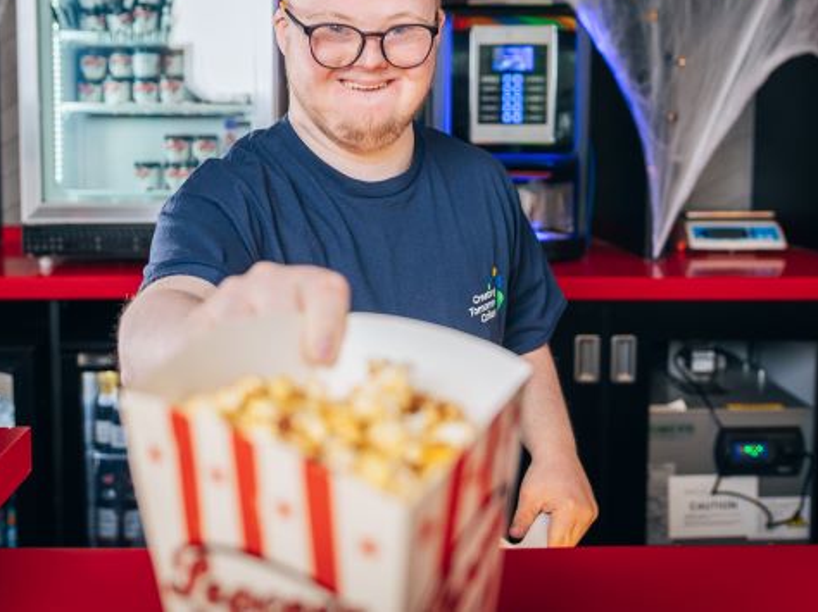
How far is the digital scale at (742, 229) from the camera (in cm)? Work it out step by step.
Opposite edges: (683, 232), (784, 232)
True size ≈ 30.7 cm
Size in the image = 784 − 683 = 101 px
Focal length ≈ 960 px
Depth = focal length × true size ÷ size in the image = 960 × 30.7 ÷ 101 = 291.8 cm
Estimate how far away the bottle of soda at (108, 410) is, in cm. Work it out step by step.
Opposite edges: (105, 371), (112, 449)
True size ≈ 21.7 cm
Size in the image = √((112 − 105)² + (449 − 371)²) = 78 px
Depth = focal length × true size ÷ size in the image = 960 × 21.7 ÷ 78 = 267.1 cm
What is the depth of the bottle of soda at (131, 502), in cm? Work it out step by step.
Opposite edges: (126, 464), (135, 547)
True size ≈ 23.8 cm
Size in the image = √((135 − 126)² + (547 − 464)²) = 83 px
Depth = focal length × true size ÷ size in the image = 960 × 23.8 ÷ 83 = 275.3 cm
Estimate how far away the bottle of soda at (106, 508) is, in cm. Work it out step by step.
Opposite edges: (107, 470), (107, 545)
True size ≈ 21.5 cm
Size in the image = 545 − 470 = 75 px
Depth = focal length × true size ÷ size in the image = 960 × 21.5 ÷ 75 = 275.2 cm
